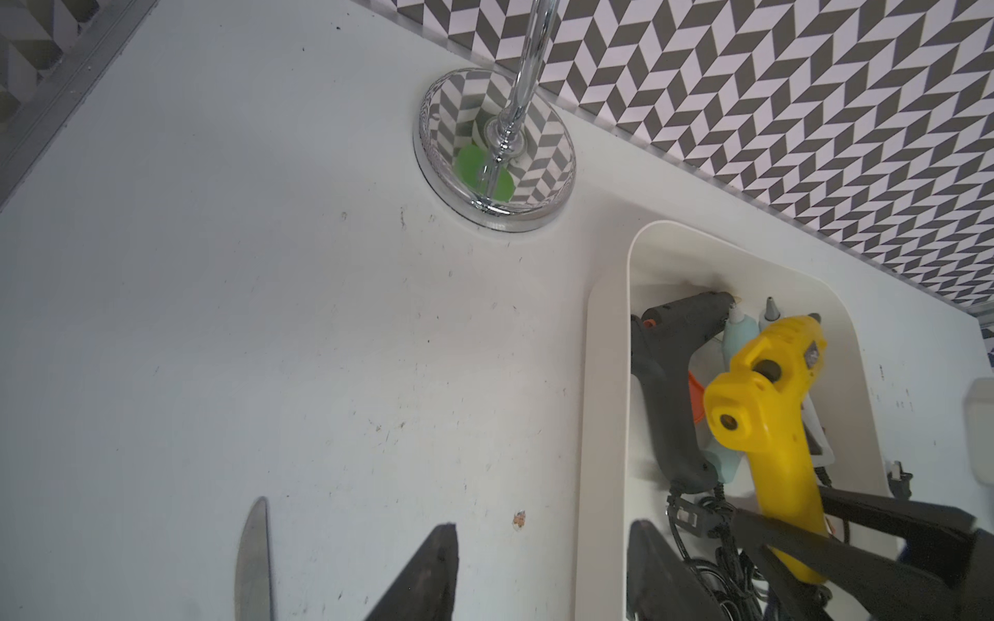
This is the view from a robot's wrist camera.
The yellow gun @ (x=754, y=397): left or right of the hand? Right
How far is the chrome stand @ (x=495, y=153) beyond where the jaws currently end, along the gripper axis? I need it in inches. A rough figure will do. 11 inches
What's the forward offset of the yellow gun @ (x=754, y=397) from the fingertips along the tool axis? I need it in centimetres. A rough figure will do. 8 centimetres
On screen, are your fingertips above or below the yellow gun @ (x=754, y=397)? Below
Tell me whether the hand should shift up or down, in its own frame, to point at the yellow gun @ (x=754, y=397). Down
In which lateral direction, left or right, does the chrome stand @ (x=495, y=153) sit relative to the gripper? Left
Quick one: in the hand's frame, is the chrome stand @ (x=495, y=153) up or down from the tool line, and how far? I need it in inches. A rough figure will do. Up 3 inches
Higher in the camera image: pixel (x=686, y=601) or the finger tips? The finger tips
